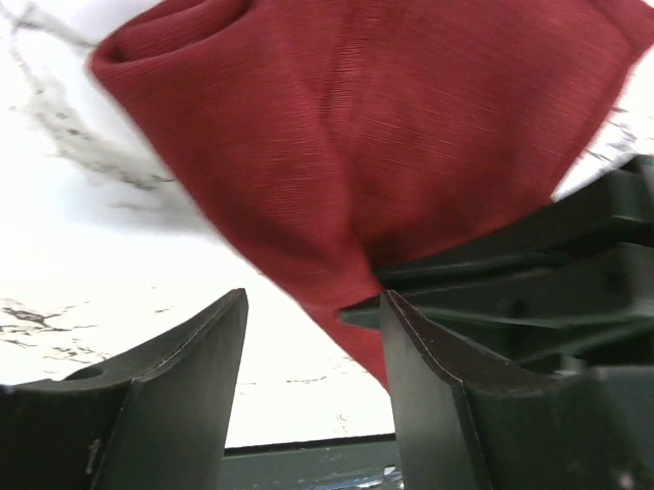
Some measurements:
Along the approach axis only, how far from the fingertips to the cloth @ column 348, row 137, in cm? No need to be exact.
6 cm
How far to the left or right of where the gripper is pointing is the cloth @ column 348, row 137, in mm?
14 mm right
